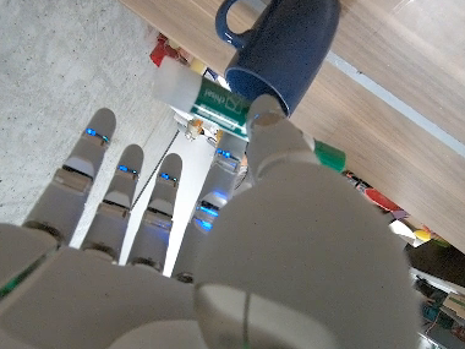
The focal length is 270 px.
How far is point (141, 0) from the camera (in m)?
0.50
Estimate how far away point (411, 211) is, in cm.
57.5
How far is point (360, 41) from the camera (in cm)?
28.3
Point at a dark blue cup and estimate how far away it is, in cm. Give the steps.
Pixel: (273, 69)
Edge pixels: (216, 14), (325, 55)
Apparent size = sqrt((325 - 216)^2 + (55 - 14)^2) = 116 px
Physical size ≈ 11.2 cm
Depth = focal length * physical size / apparent size = 270 * 11.2 / 116 = 26.1 cm
